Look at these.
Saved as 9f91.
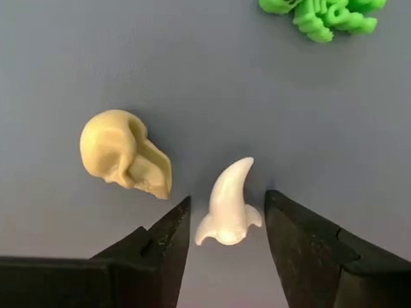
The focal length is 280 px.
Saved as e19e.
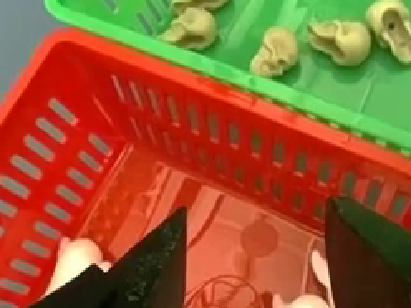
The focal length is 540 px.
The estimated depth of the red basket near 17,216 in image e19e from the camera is 7 in.
